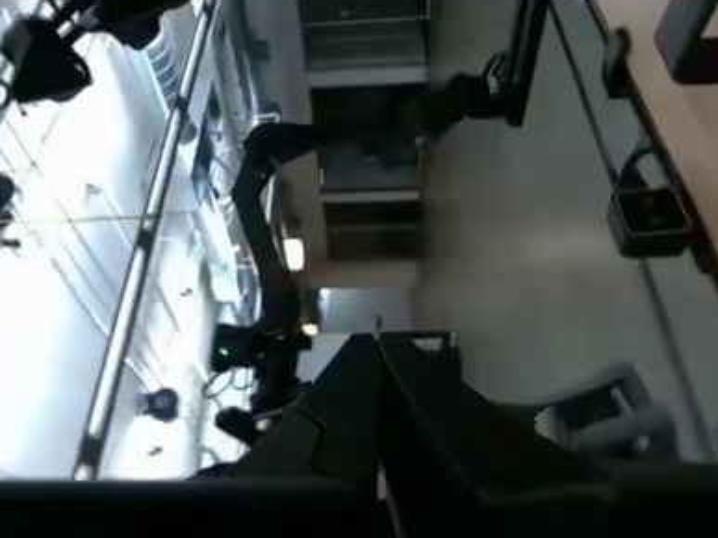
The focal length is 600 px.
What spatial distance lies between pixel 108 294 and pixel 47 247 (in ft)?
2.10

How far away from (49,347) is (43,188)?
0.92 meters

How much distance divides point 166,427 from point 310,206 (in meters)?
2.23

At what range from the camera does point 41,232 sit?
10.849ft

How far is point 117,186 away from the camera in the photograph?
4.09 meters

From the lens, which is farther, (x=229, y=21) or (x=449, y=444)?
(x=229, y=21)

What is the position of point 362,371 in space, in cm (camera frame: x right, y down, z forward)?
(0.0, 1.5, 8.7)

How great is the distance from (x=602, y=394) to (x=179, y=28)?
4.37m

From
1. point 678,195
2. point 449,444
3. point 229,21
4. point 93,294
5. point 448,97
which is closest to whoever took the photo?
point 449,444

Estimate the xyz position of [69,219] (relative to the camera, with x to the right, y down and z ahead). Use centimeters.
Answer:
(-177.7, -30.0, 355.1)

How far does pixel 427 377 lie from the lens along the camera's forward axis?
0.282 ft

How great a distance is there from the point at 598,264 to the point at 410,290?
2951 mm

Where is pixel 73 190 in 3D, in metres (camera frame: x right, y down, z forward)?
(-1.782, -0.490, 3.604)

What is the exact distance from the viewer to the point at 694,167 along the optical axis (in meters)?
0.45

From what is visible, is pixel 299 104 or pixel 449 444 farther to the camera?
pixel 299 104

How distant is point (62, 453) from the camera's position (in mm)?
3376

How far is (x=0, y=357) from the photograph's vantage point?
9.745 ft

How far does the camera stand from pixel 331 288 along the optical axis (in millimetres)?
5404

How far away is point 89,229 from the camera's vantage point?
12.301ft

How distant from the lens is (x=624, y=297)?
7.623ft

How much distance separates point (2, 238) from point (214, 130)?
270.2cm

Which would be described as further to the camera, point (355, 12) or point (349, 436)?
point (355, 12)

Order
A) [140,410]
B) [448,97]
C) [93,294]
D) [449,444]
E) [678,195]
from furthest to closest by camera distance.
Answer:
[140,410], [93,294], [448,97], [678,195], [449,444]
